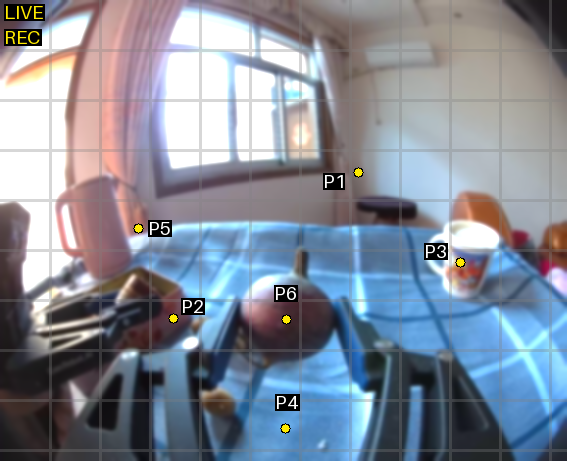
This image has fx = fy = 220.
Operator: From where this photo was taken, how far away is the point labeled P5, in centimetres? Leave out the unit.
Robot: 91.8
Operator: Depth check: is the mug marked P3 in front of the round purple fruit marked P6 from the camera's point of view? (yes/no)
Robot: No
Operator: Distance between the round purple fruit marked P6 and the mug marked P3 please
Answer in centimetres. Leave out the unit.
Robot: 27.7
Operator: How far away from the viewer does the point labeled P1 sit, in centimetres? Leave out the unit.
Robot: 234.8
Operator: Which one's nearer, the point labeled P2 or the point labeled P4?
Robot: point labeled P4
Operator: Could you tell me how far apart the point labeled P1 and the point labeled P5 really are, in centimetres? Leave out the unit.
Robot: 227.5
